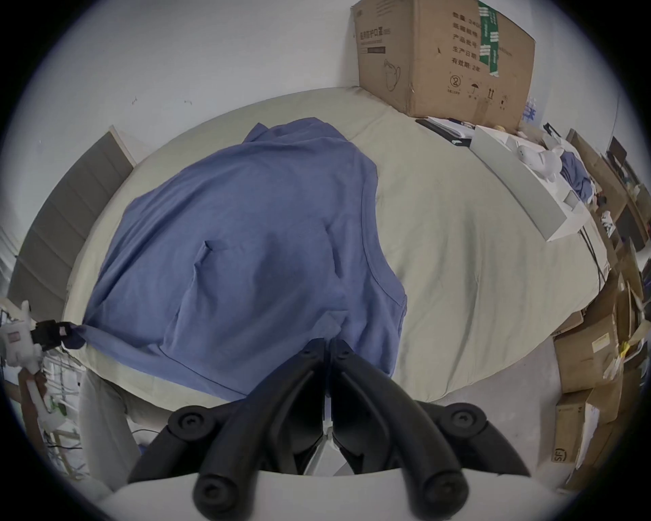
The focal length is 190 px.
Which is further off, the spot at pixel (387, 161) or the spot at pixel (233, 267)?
Checking the spot at pixel (387, 161) against the spot at pixel (233, 267), the farther from the camera turns out to be the spot at pixel (387, 161).
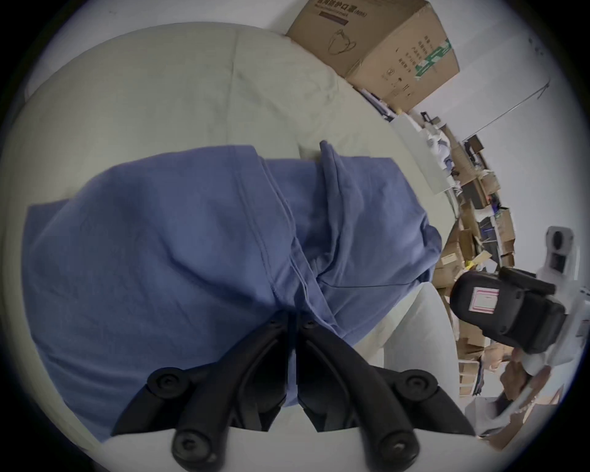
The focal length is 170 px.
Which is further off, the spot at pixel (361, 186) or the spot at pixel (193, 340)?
Checking the spot at pixel (361, 186) against the spot at pixel (193, 340), the farther from the camera turns out to be the spot at pixel (361, 186).
